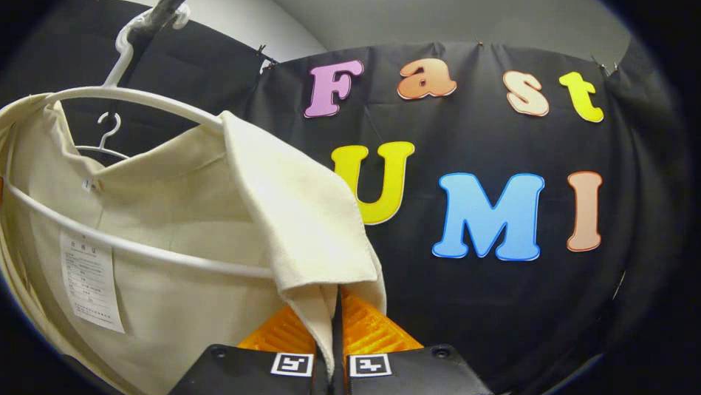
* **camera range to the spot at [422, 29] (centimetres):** 179.2
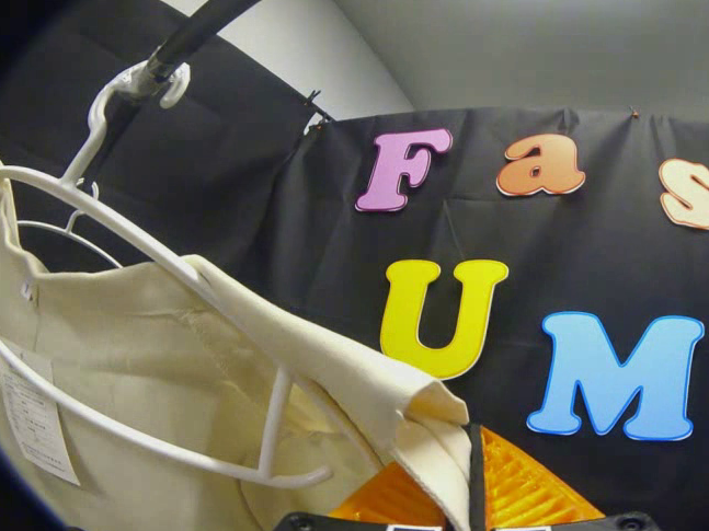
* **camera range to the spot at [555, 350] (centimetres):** 56.7
